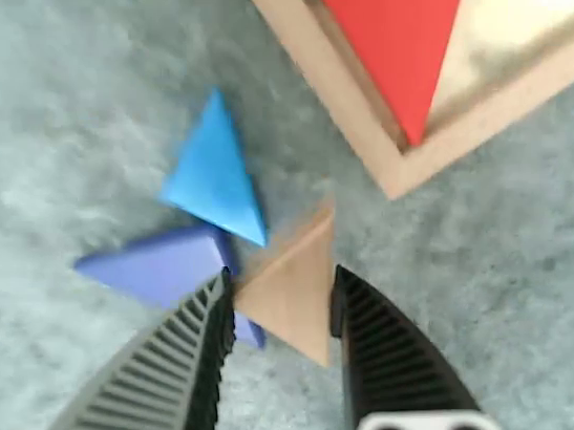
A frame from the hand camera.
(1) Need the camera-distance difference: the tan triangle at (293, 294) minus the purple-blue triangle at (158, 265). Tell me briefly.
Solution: Something like -23 mm.
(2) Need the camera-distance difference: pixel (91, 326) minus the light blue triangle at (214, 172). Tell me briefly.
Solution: Something like 40 mm.
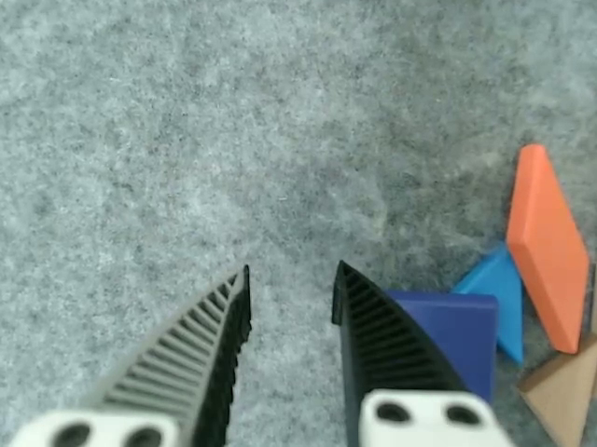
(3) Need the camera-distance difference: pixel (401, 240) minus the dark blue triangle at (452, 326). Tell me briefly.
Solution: Something like 26 mm.
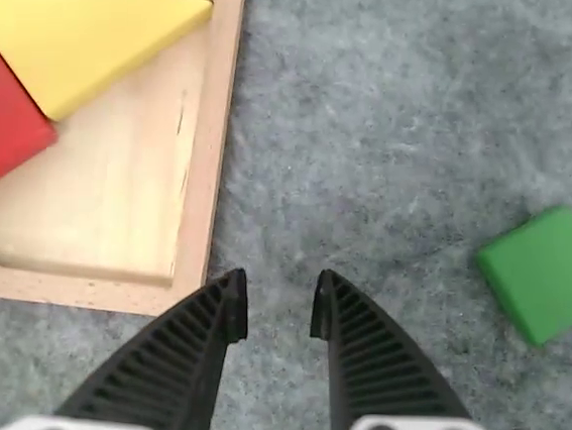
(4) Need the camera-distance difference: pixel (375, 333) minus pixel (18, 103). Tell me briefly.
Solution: Something like -51 mm.
